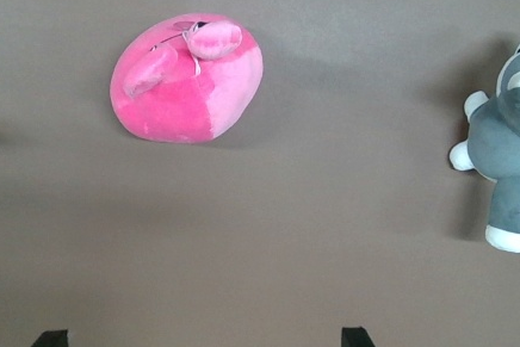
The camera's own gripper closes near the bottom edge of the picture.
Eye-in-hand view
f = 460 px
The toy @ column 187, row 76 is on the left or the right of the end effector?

left

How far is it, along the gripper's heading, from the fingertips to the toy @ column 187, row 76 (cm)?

approx. 32.8 cm

